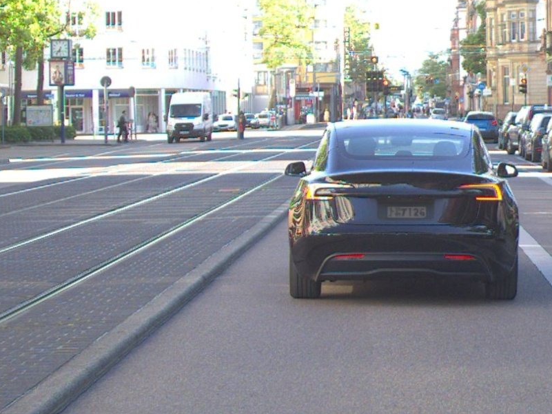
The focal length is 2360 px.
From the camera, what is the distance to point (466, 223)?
17.8 metres

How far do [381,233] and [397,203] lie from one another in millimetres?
261

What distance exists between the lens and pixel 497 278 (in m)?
17.9

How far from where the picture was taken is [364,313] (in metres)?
18.5

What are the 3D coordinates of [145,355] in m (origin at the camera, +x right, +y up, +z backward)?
(-0.80, -0.92, -14.77)

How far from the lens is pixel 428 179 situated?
17.7 meters

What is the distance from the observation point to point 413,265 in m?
17.7

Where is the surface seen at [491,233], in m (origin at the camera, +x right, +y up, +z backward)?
(1.63, -0.20, -17.80)

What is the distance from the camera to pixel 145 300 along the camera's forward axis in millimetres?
18855

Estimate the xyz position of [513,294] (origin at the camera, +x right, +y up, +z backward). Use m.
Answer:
(1.85, -0.68, -18.41)

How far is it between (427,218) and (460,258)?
1.27ft

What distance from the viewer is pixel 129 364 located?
46.5ft

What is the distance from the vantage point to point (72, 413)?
12.0 meters

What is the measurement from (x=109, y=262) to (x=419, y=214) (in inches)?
271

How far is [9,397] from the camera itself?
1247 cm
